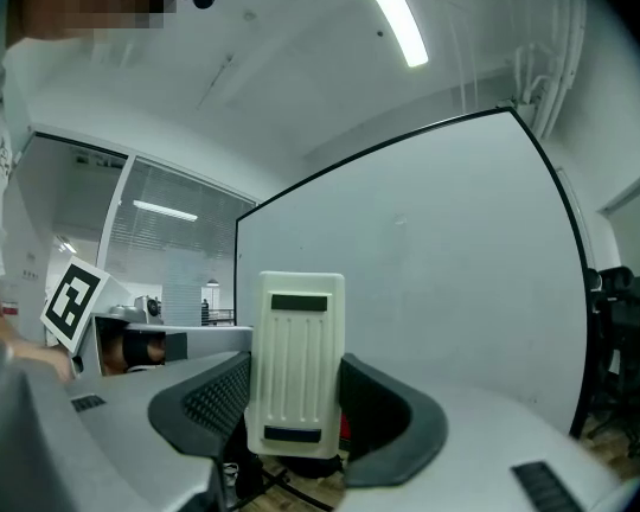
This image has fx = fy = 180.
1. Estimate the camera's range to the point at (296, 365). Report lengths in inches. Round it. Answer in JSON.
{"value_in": 3}
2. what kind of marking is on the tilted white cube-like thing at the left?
it has a black and white square marker pattern, like a fiducial tag.
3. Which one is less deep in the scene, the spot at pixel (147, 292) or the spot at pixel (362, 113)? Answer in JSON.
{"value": "spot at pixel (147, 292)"}
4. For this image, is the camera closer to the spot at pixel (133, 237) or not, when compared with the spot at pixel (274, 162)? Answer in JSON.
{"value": true}
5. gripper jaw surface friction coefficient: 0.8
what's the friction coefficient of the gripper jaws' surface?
the gripper jaws' surface has a friction coefficient of 0.8.
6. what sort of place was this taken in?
it looks like an indoor office or lab space with white walls and a glass partition.
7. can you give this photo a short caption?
gripper holding a pale ridged object near a whiteboard
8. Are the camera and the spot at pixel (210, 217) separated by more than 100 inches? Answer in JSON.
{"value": false}
